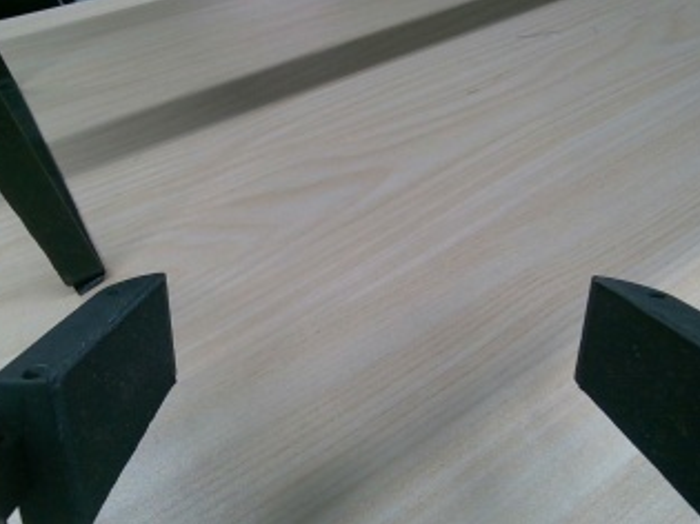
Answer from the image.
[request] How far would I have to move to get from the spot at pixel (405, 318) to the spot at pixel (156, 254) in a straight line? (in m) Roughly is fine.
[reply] 0.10
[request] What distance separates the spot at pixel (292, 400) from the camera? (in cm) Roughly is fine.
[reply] 15
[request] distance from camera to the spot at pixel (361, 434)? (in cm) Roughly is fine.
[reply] 14
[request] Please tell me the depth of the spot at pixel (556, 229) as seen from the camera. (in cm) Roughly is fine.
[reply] 20
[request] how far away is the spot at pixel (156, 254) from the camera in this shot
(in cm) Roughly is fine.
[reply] 19
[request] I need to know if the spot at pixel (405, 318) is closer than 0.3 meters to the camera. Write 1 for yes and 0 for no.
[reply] 1
